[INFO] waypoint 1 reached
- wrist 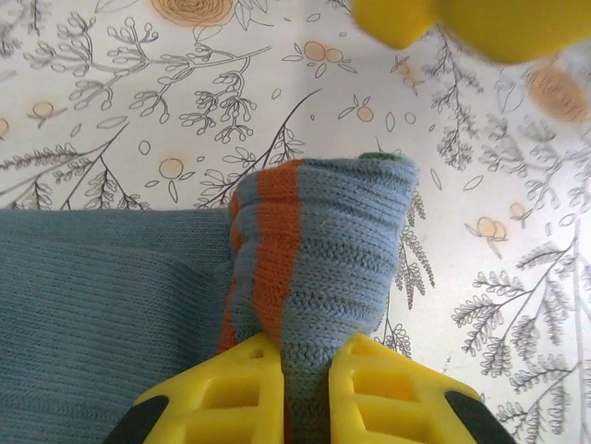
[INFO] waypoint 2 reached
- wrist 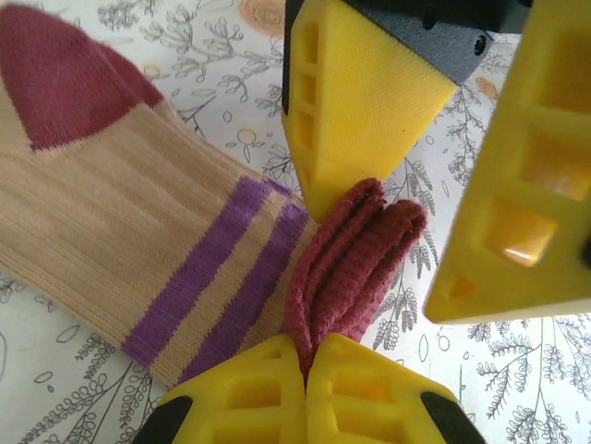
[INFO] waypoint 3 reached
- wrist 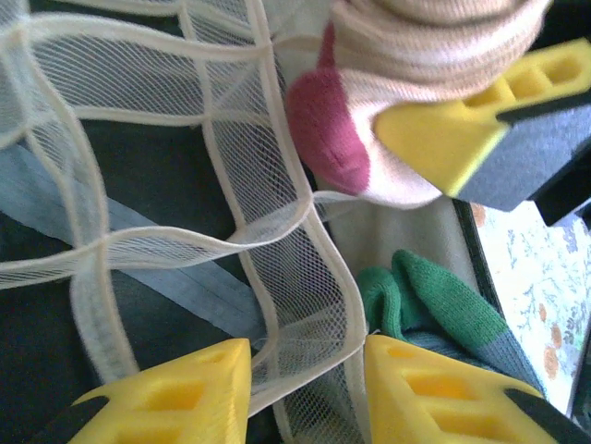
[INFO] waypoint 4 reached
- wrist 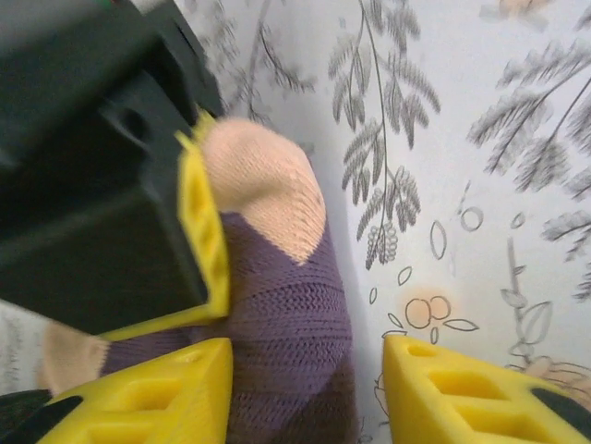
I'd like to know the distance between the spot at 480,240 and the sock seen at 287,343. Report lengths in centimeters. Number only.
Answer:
6.3
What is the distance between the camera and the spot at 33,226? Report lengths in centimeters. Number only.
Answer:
6.9
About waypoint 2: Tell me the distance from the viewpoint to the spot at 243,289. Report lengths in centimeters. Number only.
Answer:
12.8
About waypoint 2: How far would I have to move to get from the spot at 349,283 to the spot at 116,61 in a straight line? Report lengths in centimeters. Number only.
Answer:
13.5
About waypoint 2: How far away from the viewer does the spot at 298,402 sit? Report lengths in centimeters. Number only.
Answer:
6.2
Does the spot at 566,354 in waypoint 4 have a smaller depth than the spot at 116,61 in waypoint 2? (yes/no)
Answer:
Yes
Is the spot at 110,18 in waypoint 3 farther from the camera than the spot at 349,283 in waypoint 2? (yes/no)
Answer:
Yes
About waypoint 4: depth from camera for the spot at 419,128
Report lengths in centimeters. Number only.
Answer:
11.7
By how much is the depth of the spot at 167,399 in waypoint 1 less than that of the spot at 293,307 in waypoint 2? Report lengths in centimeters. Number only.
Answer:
2.4
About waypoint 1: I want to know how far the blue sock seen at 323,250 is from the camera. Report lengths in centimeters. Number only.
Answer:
7.7
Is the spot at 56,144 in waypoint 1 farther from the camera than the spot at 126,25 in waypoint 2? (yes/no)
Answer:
No
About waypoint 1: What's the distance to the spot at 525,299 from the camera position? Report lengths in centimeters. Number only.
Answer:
14.4
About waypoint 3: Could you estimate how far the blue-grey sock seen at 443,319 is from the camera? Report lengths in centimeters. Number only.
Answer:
15.1
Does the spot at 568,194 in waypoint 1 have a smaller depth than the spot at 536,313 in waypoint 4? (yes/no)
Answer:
No
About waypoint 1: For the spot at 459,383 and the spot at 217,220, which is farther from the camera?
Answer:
spot at 217,220
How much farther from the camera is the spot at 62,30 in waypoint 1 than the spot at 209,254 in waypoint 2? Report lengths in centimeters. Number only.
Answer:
2.5
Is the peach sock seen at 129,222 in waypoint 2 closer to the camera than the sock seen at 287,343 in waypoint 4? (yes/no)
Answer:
No
